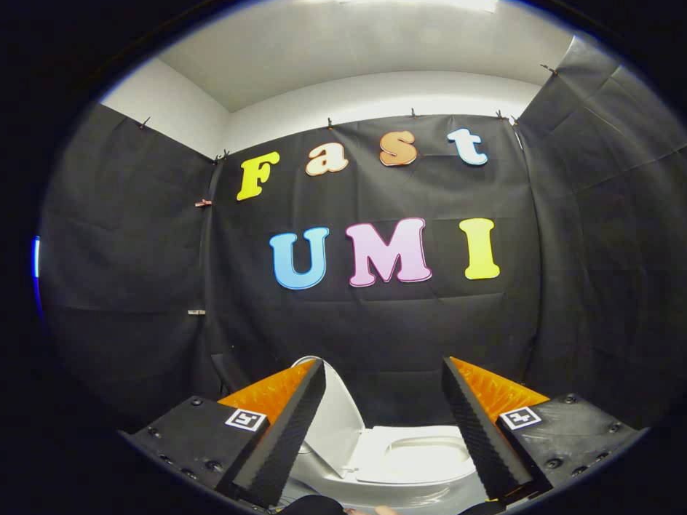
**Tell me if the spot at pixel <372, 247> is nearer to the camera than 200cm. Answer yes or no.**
yes

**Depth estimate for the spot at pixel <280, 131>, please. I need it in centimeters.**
149

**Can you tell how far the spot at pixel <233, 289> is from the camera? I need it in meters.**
1.20

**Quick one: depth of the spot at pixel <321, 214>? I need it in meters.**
1.16

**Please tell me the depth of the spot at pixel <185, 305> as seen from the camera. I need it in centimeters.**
110

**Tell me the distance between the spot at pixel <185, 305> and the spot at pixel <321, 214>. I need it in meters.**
0.95

